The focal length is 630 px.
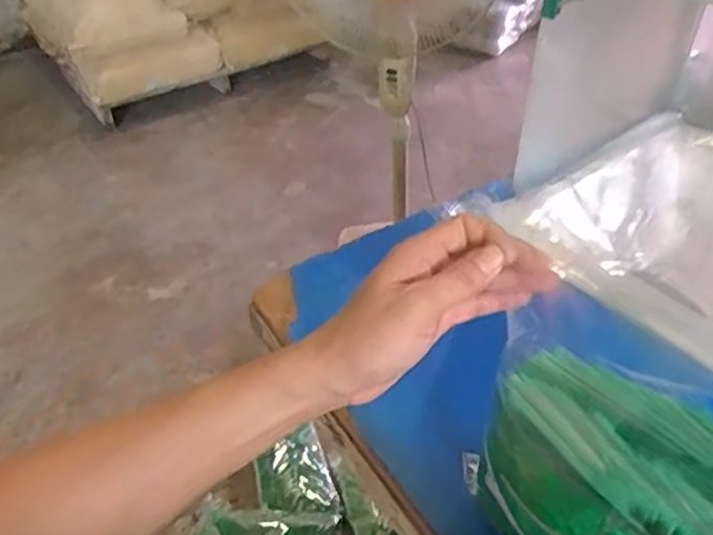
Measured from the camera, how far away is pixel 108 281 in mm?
1738

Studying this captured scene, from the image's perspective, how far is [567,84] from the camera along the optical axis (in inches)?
29.08

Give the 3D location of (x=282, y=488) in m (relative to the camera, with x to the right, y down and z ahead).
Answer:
(-0.143, 0.428, 1.220)

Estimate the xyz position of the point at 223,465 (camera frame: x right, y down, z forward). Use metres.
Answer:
(-0.077, 0.114, 0.363)

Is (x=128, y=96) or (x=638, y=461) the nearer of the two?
(x=638, y=461)

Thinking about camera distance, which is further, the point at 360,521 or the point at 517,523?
the point at 360,521

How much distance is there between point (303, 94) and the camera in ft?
7.53

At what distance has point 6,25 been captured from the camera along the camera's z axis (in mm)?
2328

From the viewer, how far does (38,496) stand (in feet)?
1.11

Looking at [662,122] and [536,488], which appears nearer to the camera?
[536,488]

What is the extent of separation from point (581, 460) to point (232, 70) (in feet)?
6.98

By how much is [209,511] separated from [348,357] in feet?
3.21

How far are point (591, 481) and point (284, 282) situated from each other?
0.39 m

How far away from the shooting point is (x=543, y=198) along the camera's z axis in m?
0.75

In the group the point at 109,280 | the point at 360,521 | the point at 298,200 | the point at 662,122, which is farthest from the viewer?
the point at 298,200

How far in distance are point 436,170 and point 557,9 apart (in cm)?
147.4

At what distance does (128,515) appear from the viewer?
0.35 m

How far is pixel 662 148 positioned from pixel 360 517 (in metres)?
0.82

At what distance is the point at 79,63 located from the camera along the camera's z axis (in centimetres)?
194.9

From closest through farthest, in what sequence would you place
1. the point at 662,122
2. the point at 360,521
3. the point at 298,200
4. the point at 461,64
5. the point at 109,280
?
the point at 662,122, the point at 360,521, the point at 109,280, the point at 298,200, the point at 461,64

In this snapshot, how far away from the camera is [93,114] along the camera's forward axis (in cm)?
205.4

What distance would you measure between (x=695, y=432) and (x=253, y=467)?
1056mm

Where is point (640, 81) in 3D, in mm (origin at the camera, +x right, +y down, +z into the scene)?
(409, -268, 920)
